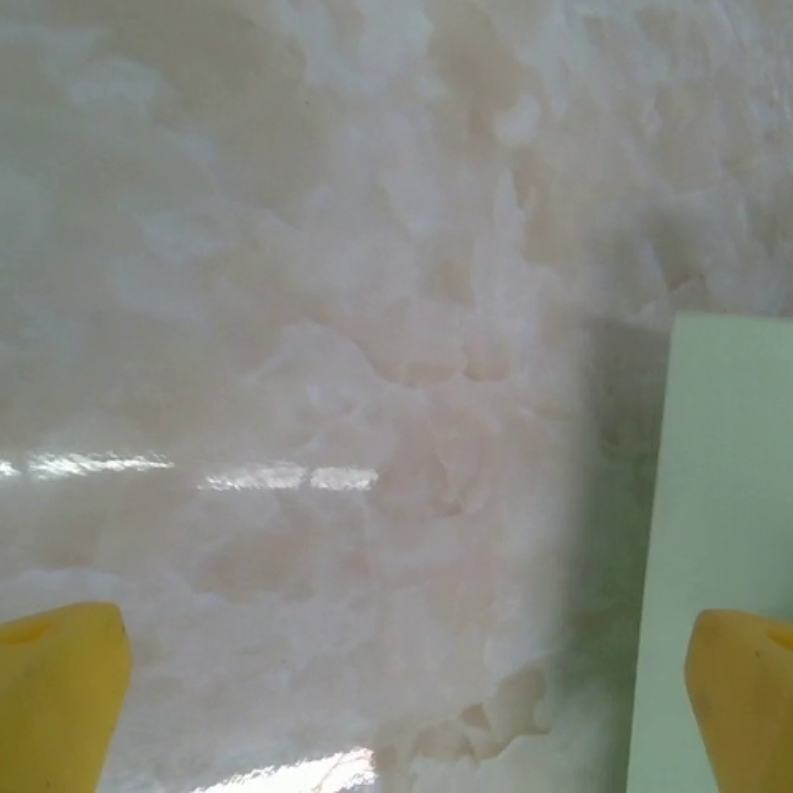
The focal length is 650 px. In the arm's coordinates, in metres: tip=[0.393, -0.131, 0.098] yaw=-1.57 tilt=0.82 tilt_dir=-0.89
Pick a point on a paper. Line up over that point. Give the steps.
Paper: at (762, 496)
Going straight down, the gripper lands at: (188, 547)
Error right in the image: about 0.149 m
Error up in the image: about 0.009 m
Image right, in the arm's axes = (cos(yaw), sin(yaw)) = (cos(-1.57), sin(-1.57)) = (0.001, -1.000)
Image up, in the arm's axes = (-sin(yaw), cos(yaw)) = (1.000, 0.001)
Move = error right * image right + error up * image up = 0.149 * (0.001, -1.000) + 0.009 * (1.000, 0.001) = (0.009, -0.149) m
Target = tip + move = (0.393, -0.131) + (0.009, -0.149) = (0.402, -0.280) m
Distance to move = sqrt(0.009^2 + (-0.149)^2) = 0.149 m
Lined up before moving (within 0.02 m)? 0.149 >= 0.02, so no
